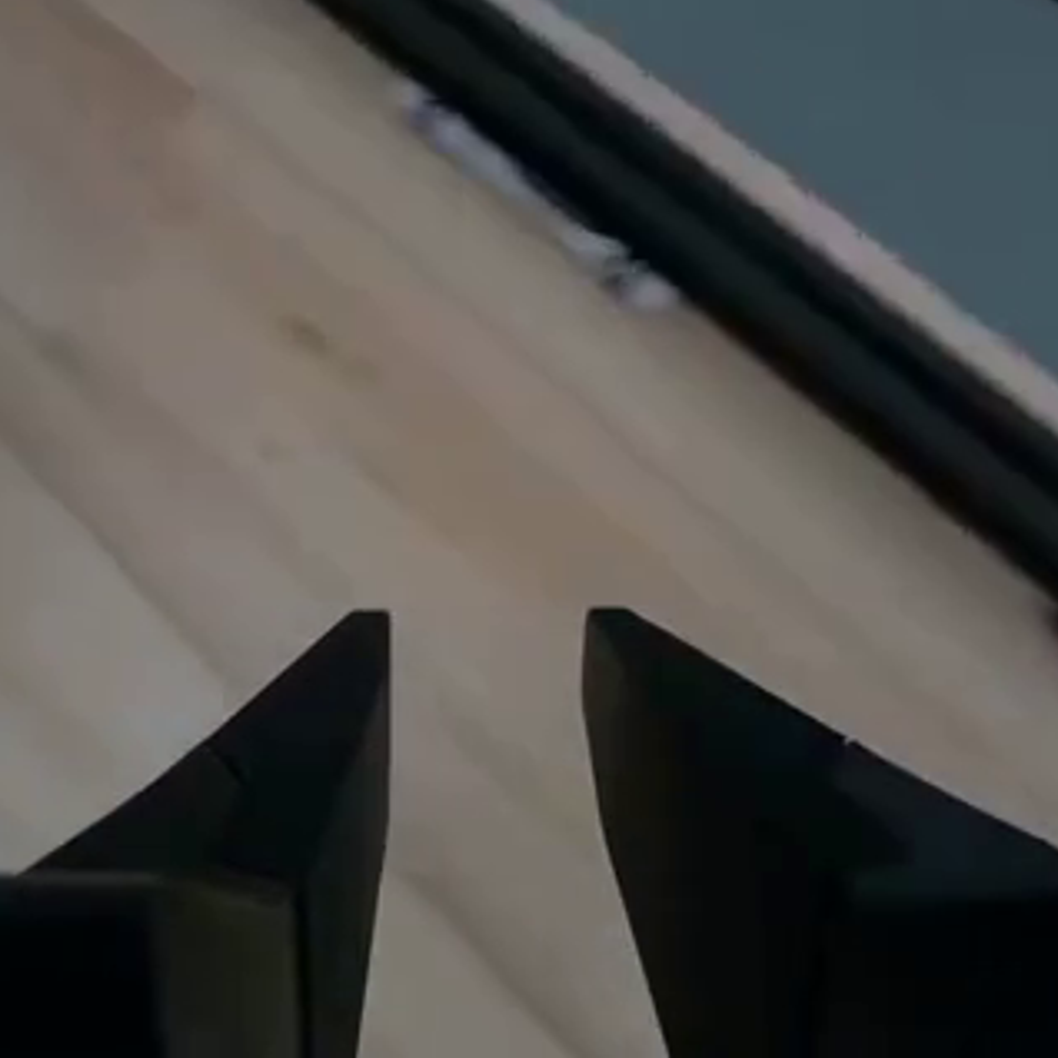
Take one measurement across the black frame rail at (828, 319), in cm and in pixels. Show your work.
True size ≈ 2.4 cm
Edge pixels: (785, 374), (857, 283)
Size in pixels = sqrt((857 - 785)^2 + (374 - 283)^2) = 116 px
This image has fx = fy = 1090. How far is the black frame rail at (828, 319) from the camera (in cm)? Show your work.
Distance = focal length * true size / size in pixels = 1090 * 2.4 / 116 = 22.6 cm
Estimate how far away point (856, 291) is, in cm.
22.6
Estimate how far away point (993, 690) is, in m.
0.216
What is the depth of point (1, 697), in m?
0.228
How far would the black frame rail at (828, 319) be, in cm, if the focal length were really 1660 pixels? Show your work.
Distance = focal length * true size / size in pixels = 1660 * 2.4 / 116 = 34.3 cm
